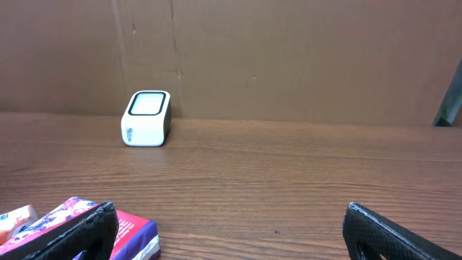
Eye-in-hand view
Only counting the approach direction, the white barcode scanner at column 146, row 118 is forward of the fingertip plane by 15.0 inches.
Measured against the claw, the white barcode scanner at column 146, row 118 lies left.
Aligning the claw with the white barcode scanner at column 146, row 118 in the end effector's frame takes 6.9 inches to the left and 4.4 inches down.
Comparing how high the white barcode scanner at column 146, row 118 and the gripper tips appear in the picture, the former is higher.
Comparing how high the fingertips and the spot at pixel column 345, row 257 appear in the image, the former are higher.
